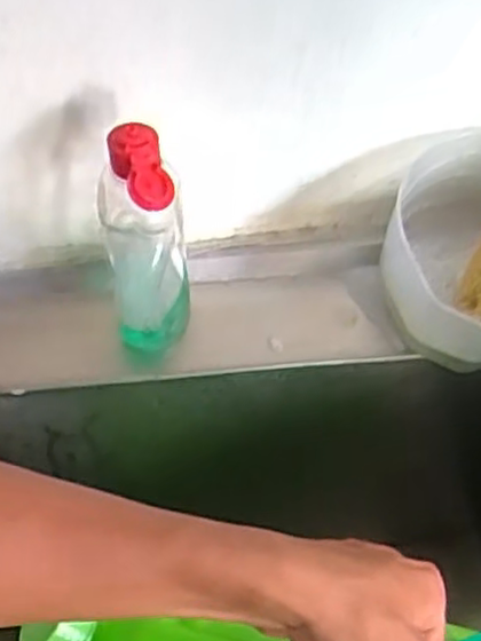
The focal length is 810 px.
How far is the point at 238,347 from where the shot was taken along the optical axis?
549 millimetres

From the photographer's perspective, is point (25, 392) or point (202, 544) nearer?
point (202, 544)

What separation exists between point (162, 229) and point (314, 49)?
0.135m

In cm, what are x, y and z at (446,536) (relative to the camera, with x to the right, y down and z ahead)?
(23.8, 25.0, 91.0)

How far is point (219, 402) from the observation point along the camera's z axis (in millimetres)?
567

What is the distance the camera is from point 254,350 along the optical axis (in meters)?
0.546

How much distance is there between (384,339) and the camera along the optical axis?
0.554 meters

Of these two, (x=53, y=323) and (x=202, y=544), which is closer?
(x=202, y=544)

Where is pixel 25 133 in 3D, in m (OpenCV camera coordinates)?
(-0.122, -0.105, 0.482)

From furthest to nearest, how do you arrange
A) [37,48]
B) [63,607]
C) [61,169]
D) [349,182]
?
[349,182], [61,169], [37,48], [63,607]

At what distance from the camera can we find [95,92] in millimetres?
466

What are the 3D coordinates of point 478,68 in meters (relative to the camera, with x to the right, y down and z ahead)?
(0.151, -0.158, 0.529)

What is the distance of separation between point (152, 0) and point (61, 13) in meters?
0.048

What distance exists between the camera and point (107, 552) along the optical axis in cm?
31.1

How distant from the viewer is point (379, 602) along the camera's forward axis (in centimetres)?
33.6

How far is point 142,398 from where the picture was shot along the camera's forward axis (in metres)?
0.543

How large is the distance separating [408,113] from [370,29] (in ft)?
0.296

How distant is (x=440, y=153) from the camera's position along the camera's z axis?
55.6 cm

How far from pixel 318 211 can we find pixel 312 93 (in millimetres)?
96

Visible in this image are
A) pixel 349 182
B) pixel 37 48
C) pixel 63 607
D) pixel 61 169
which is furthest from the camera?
pixel 349 182

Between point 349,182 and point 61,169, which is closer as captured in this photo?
point 61,169

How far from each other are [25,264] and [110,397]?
110 millimetres
